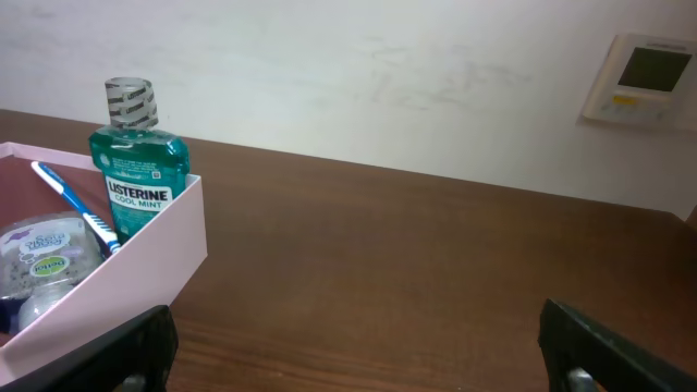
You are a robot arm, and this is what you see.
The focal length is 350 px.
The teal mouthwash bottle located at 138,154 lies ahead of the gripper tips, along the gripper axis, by 19.2 cm.
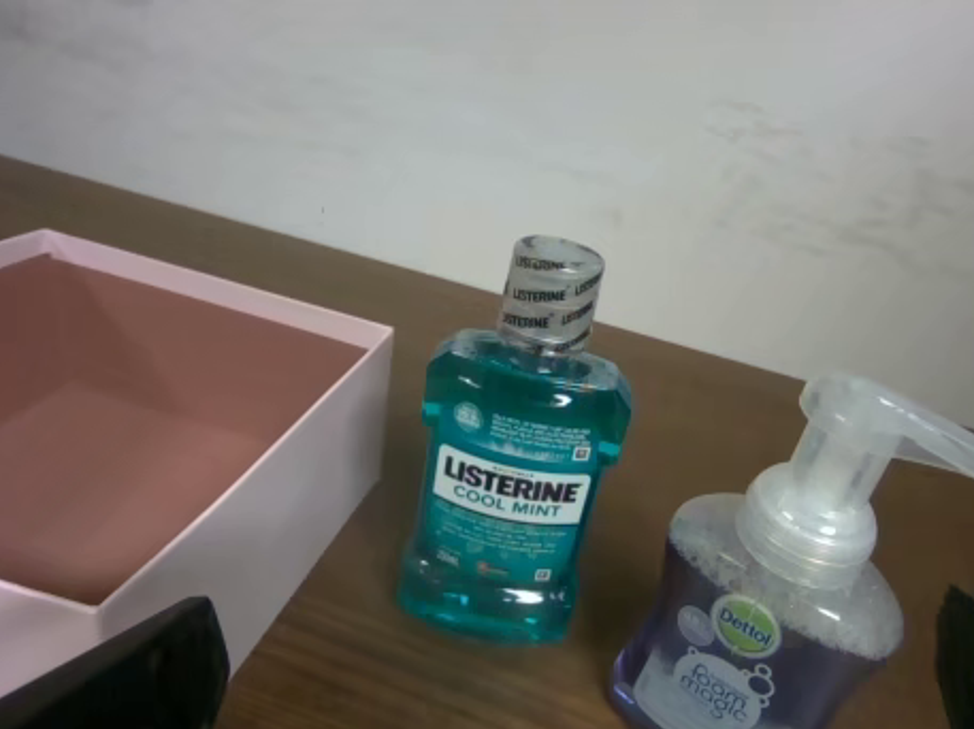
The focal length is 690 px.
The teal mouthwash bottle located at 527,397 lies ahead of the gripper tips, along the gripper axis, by 14.3 cm.
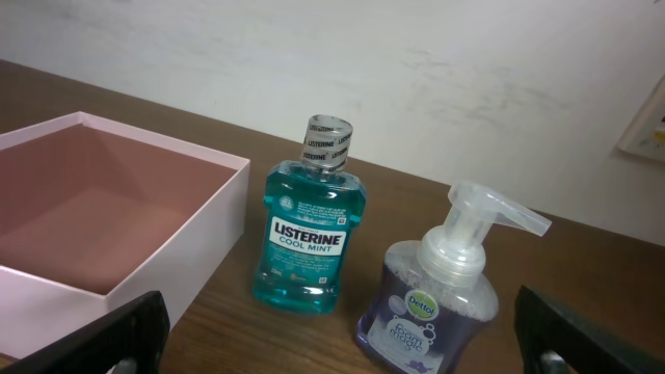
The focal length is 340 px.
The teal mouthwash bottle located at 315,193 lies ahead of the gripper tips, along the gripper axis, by 14.3 cm.
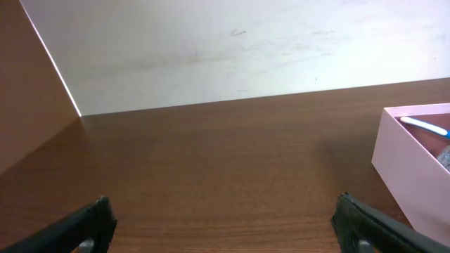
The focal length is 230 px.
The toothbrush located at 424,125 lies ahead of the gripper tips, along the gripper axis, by 18.8 cm.
